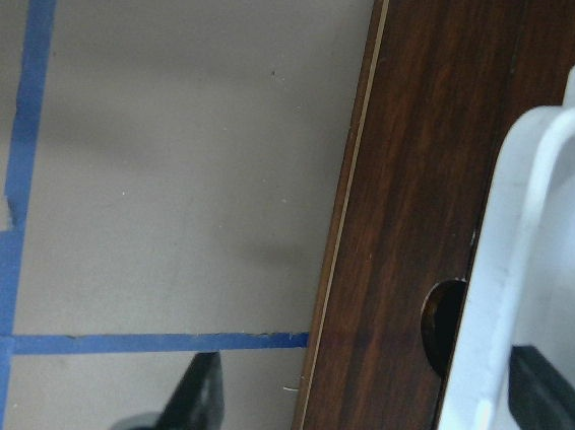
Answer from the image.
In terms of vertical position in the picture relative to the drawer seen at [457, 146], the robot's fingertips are further down.
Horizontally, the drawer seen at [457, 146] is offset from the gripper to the right.
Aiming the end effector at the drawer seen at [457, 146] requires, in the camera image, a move up.
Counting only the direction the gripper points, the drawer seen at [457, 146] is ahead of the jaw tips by 44 mm.
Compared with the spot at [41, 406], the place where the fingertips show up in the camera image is higher.
